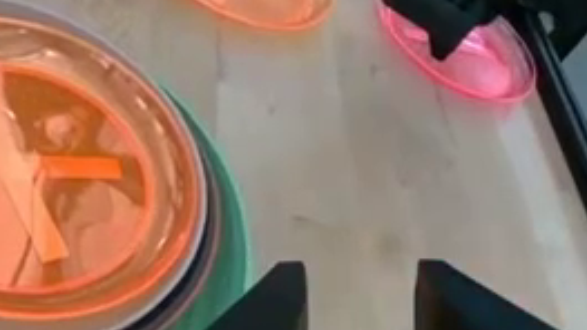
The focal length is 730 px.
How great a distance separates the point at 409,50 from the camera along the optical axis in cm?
58.7

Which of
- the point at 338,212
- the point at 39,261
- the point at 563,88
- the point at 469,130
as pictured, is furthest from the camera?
the point at 563,88

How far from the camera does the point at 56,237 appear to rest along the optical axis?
0.299m

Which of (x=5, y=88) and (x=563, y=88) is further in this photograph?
(x=563, y=88)

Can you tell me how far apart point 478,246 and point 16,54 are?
30.4 cm

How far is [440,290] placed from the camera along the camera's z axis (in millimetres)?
93

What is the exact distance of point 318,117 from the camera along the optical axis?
0.488 m

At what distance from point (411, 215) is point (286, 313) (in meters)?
0.388

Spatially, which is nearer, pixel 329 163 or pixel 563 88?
pixel 329 163

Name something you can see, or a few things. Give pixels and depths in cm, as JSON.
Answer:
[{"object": "orange plate", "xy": [5, 183], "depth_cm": 30.3}]

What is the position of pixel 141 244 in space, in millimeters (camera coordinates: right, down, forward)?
(-66, 34, 312)

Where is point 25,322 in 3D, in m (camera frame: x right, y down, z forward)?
(-0.096, 0.057, 0.258)

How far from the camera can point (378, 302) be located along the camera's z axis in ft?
1.333

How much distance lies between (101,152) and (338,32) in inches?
10.82

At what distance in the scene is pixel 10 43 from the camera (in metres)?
0.340

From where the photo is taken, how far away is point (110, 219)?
0.317m

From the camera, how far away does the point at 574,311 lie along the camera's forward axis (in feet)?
1.555

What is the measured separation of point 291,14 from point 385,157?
0.139 metres
